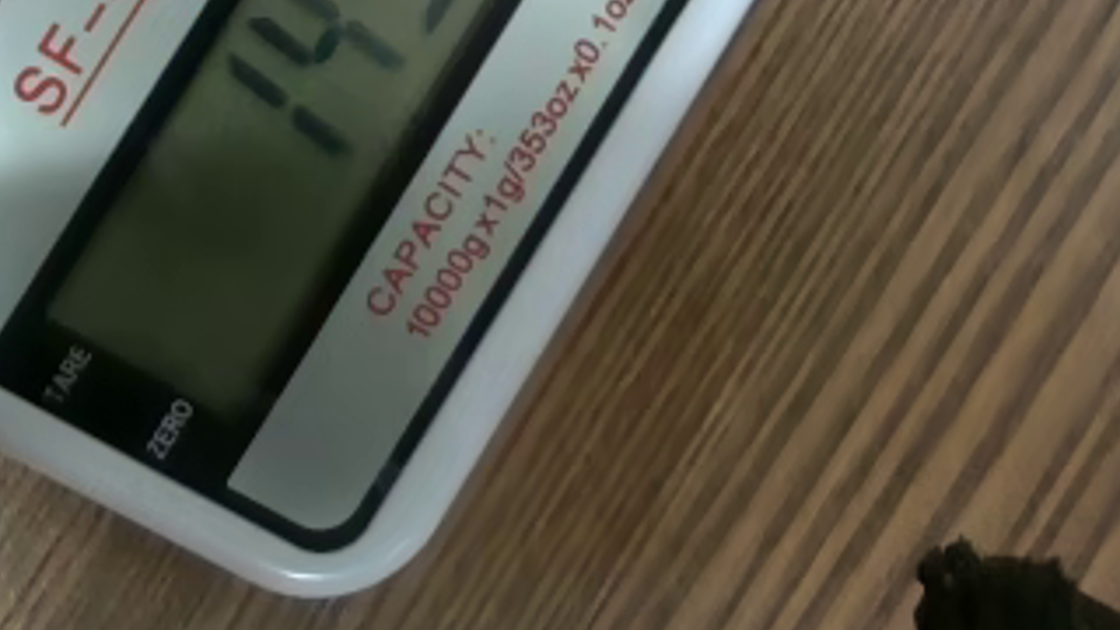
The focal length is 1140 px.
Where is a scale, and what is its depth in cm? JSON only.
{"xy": [113, 29], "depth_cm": 10.1}
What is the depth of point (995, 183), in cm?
13.2
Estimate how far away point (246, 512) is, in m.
0.106
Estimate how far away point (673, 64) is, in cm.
11.1
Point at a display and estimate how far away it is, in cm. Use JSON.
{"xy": [190, 288], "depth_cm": 10.4}
